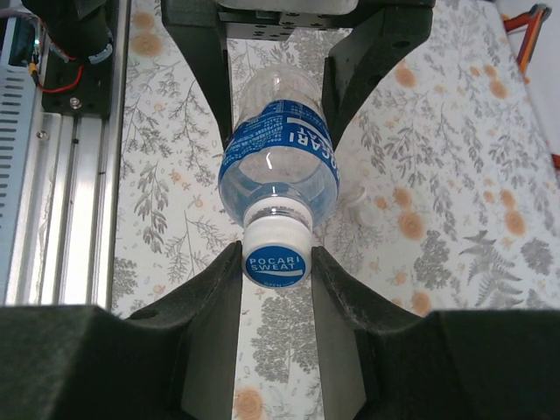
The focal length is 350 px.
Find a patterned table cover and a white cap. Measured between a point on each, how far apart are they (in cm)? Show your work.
Patterned table cover: pixel (446, 144), depth ≈ 55.2 cm
White cap: pixel (276, 240), depth ≈ 13.2 cm
Difference in the image plane ≈ 29.2 cm
Depth difference = 55.2 − 13.2 = 42.0 cm
Straight-line distance = √(difference in the image plane² + depth difference²) = √(29.2² + 42.0²) = 51.2 cm
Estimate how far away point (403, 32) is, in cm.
14.5
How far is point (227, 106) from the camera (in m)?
0.195
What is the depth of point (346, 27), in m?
0.174
